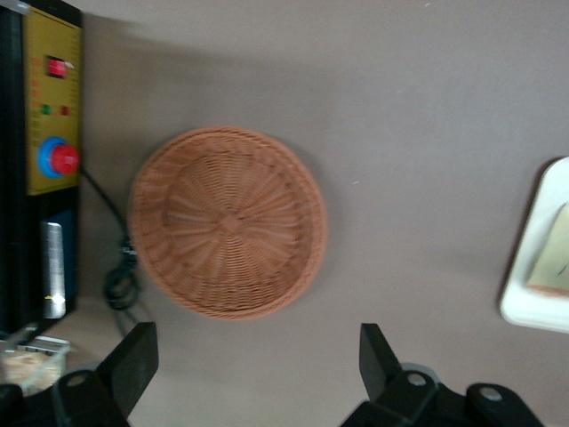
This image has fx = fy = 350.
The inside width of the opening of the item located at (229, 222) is 10.8 inches.
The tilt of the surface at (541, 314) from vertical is 88 degrees.
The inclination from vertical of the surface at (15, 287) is 56 degrees.
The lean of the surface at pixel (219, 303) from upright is 33 degrees.
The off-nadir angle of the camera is 15 degrees.
